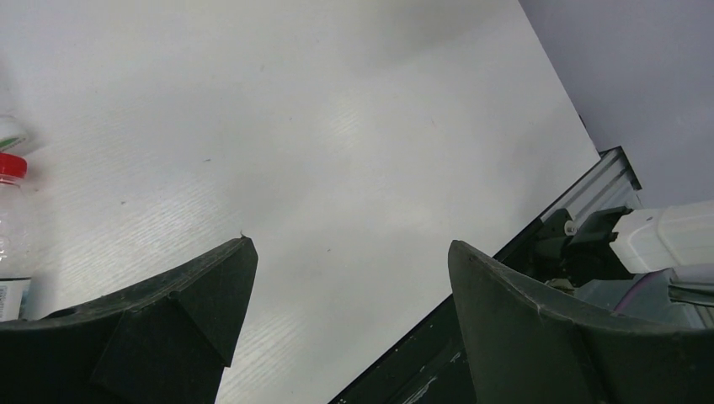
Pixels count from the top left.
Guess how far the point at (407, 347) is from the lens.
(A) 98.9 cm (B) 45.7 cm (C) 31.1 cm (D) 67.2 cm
B
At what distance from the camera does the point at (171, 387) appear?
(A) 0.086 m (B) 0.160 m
A
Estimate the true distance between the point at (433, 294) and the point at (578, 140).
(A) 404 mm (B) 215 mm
A
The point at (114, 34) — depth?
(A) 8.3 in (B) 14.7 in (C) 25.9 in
B
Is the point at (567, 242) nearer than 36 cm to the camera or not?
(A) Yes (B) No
B
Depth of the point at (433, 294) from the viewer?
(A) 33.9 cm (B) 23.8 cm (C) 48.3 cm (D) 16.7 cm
C
